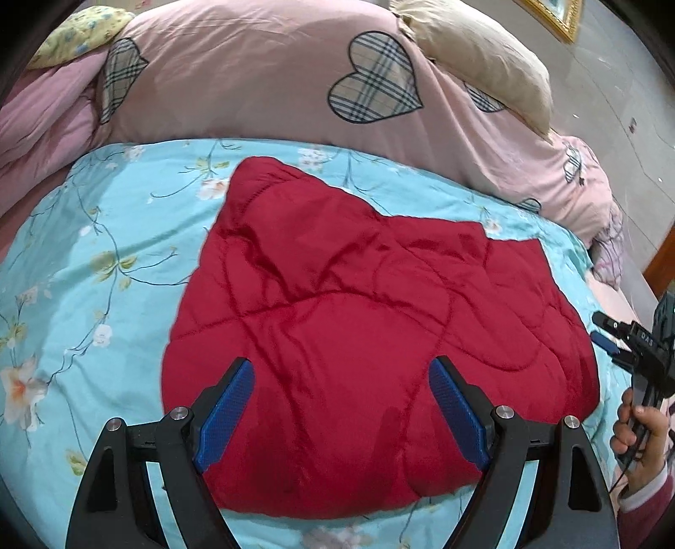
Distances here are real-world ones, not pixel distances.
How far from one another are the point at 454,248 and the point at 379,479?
246 millimetres

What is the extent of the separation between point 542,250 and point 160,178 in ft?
2.222

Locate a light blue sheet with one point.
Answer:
[105,236]

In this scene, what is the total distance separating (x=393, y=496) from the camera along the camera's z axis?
13.0cm

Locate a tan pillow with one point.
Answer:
(476, 55)

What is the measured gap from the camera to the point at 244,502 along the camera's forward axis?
11.0 centimetres

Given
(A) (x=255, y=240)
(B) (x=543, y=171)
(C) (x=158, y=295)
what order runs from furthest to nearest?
(B) (x=543, y=171) → (C) (x=158, y=295) → (A) (x=255, y=240)

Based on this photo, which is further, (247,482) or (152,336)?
(152,336)

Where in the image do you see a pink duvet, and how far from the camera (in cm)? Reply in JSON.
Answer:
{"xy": [252, 85], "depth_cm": 35.2}

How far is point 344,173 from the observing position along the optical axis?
1.505 feet

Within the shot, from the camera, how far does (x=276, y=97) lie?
1.253 feet

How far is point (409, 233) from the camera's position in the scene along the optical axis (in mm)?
282

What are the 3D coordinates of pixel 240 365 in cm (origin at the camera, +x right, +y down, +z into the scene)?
(-4.3, 3.3, 10.2)

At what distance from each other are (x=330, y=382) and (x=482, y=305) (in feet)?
0.534

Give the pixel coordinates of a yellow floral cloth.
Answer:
(71, 33)

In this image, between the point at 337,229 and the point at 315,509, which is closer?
the point at 315,509

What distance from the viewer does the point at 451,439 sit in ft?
0.477

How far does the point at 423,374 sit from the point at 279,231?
0.517 ft

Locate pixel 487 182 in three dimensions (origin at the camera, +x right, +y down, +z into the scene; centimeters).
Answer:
(37.3, -27.0, 55.7)

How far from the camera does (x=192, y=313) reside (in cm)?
16.5

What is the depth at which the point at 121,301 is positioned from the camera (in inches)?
8.62
